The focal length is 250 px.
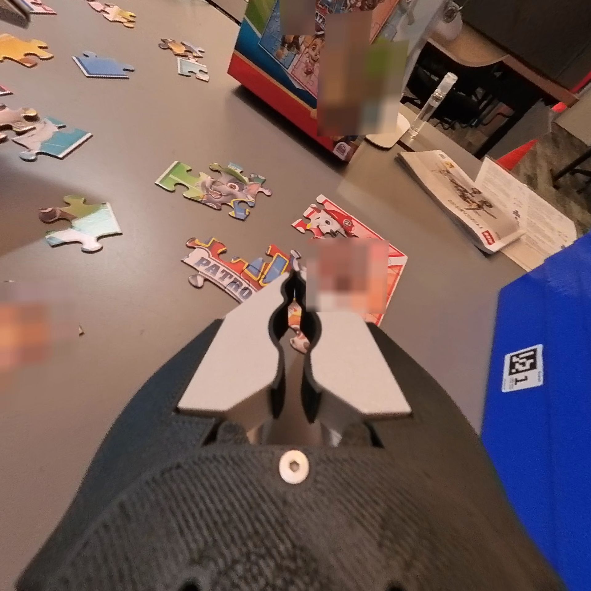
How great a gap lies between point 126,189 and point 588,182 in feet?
17.148

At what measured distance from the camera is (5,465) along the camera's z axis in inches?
4.24

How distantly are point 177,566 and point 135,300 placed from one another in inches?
5.91

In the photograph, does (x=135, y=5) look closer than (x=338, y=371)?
No

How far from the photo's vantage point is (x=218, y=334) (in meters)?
0.088

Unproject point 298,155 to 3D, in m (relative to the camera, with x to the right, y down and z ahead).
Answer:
(0.003, -0.166, 0.295)

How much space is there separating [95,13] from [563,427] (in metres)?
0.589

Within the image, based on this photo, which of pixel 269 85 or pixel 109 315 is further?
pixel 269 85

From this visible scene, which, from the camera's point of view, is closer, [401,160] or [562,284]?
[562,284]

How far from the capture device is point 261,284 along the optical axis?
194mm

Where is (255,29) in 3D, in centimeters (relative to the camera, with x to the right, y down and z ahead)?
(-4.3, -29.2, 27.3)

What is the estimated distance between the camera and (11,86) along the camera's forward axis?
20.3 cm

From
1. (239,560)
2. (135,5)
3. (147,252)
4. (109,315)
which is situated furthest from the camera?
(135,5)

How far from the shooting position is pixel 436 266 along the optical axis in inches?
11.06

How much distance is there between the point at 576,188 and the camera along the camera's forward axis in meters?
3.299

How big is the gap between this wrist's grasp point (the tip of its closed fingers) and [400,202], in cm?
24.2

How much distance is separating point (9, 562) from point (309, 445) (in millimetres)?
132

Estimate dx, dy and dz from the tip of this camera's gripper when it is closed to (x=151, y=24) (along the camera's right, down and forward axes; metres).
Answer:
(-0.189, -0.342, 0.173)

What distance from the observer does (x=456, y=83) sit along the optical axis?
167.8 cm

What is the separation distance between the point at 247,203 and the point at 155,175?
7.8cm

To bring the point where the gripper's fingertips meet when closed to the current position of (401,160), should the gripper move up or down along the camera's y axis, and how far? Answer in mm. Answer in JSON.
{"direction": "up", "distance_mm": 190}

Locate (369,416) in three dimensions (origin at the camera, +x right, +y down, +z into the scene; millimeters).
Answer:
(19, 31, 63)

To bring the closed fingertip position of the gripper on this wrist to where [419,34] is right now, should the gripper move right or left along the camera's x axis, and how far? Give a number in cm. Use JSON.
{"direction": "right", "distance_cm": 11.4}

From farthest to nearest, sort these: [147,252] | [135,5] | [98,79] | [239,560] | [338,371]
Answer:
[135,5] → [98,79] → [147,252] → [338,371] → [239,560]

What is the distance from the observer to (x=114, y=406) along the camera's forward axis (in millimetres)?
129

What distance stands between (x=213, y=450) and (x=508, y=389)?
24.1 cm

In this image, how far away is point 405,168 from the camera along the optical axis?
1.224ft
